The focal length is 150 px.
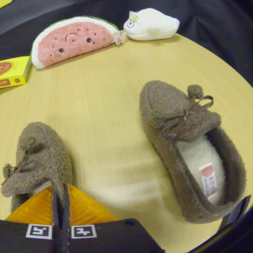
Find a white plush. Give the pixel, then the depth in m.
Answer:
(151,25), 0.356 m

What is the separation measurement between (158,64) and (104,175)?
31.8cm

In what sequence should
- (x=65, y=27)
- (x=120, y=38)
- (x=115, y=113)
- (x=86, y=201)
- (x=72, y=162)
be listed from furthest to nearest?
(x=120, y=38) > (x=65, y=27) > (x=115, y=113) > (x=72, y=162) > (x=86, y=201)

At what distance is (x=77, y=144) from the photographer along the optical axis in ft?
0.765

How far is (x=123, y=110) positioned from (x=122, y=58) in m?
0.209

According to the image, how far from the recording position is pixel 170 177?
0.641ft

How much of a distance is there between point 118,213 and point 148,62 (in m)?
0.375

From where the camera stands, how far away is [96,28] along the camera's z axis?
34.8 cm

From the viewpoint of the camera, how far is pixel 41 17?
0.423 meters

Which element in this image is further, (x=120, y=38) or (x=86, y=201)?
(x=120, y=38)

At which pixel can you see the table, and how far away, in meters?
(104,103), 0.283 meters

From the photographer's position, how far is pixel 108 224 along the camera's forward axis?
0.071 meters

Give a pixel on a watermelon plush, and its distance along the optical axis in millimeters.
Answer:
(75, 41), 352 millimeters

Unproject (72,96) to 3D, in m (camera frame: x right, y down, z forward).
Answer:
(-0.115, -0.078, 0.306)

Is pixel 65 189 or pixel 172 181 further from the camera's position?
pixel 172 181

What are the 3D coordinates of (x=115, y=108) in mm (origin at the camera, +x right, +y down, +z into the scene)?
(-21, -37, 274)

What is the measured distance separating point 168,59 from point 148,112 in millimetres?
269

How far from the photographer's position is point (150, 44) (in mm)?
420

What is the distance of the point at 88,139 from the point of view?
0.238 meters

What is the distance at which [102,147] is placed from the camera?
0.752 feet
